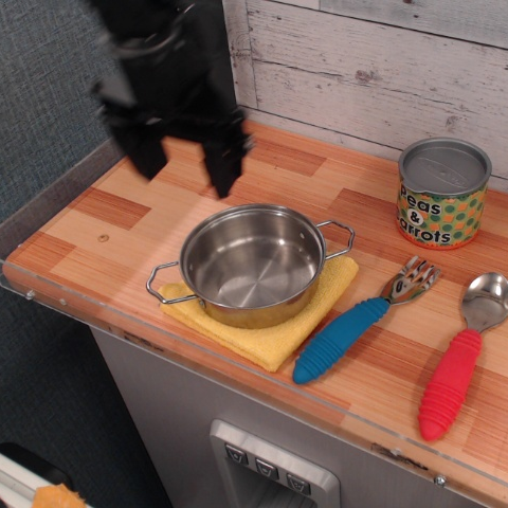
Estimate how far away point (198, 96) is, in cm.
38.1
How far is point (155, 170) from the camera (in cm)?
43.7
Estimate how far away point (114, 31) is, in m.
0.33
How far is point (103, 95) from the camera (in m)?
0.39
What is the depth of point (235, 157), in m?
0.40
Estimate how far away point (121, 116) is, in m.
0.40
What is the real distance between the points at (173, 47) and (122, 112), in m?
0.08
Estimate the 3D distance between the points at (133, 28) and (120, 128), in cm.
8.2
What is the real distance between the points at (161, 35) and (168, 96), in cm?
3.7
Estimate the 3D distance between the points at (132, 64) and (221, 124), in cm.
5.8
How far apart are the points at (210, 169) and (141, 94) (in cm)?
5.9
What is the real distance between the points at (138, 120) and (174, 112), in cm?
4.3
